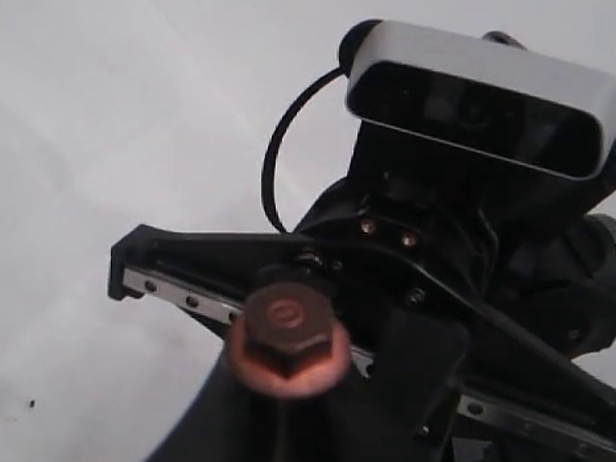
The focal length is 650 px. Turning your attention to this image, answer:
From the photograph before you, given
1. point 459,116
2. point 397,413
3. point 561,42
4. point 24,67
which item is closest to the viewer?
point 397,413

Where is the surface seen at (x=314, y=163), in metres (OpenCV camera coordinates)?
(0.008, -0.079, 0.755)

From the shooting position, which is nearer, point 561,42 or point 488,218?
point 488,218

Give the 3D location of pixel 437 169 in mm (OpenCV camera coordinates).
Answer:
(41, -20, 212)

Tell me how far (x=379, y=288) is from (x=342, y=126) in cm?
55.7

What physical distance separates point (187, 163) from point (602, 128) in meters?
0.440

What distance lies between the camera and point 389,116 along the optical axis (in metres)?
0.194

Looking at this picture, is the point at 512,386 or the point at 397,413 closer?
the point at 397,413

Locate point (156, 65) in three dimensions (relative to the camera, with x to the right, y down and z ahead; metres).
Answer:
(-0.148, -0.162, 0.628)

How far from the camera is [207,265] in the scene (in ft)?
0.657

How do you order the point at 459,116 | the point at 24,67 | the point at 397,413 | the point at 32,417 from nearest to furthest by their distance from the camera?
the point at 397,413
the point at 459,116
the point at 32,417
the point at 24,67

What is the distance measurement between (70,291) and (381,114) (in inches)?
9.62

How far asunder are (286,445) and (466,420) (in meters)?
0.109

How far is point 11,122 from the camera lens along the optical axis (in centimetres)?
40.2

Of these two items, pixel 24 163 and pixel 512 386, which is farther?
pixel 24 163

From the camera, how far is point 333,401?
95mm

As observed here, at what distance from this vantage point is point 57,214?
392 millimetres

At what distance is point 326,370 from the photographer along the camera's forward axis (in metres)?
0.093

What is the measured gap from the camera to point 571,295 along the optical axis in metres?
0.294

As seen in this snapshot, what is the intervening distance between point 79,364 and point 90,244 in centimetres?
8.7

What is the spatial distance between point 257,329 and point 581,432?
0.129 meters

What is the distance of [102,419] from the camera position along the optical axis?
1.110 ft

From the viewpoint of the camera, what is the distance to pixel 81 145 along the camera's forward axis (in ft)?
1.481
